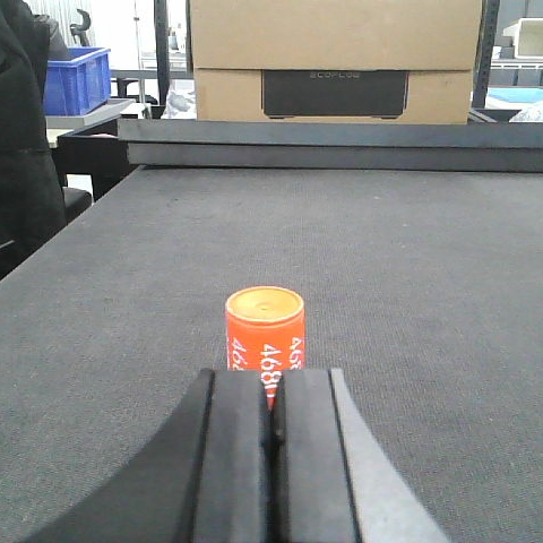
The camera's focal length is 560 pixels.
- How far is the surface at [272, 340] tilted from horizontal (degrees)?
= 83
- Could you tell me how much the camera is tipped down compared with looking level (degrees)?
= 24
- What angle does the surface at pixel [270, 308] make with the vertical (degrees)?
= 87
